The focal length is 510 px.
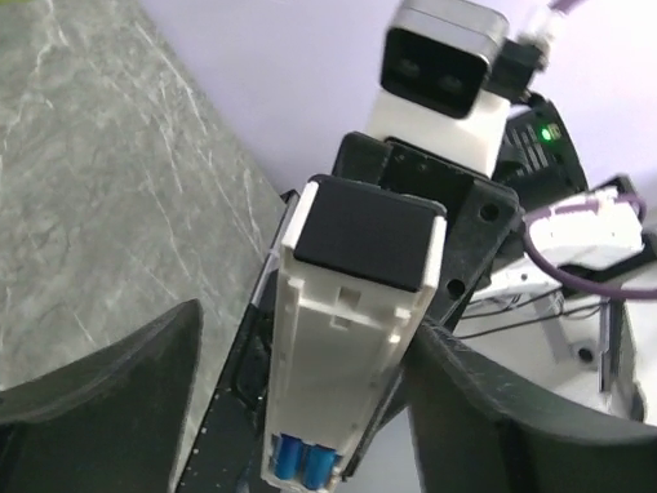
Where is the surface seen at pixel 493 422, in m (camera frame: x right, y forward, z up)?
(0.023, 0.071, -0.025)

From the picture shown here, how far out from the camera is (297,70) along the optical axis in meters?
0.691

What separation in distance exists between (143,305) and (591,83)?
609 millimetres

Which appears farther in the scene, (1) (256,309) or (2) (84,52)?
(1) (256,309)

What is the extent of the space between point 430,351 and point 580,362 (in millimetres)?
848

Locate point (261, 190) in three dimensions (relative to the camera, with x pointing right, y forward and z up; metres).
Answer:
(-0.095, 0.716, 0.079)

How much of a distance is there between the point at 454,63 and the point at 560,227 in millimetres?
275

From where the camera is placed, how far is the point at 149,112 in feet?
1.824

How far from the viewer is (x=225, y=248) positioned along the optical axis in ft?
1.910

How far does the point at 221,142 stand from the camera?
0.670 metres

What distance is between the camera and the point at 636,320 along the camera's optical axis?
0.943 m

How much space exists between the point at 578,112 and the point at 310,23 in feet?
1.238

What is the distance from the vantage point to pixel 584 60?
0.644 meters

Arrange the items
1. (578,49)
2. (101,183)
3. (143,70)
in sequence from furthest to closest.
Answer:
1. (578,49)
2. (143,70)
3. (101,183)

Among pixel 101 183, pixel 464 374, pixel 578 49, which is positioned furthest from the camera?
pixel 578 49

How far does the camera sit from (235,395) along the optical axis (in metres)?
0.488

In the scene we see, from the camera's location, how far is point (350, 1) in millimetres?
636

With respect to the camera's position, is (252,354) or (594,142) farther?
(594,142)

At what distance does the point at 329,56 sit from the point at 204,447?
1.654ft

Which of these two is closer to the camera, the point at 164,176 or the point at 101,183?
the point at 101,183

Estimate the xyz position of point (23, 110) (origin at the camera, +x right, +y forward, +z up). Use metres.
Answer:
(-0.249, 0.408, 0.111)

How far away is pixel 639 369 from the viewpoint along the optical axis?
99.9cm

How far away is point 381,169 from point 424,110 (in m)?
0.035
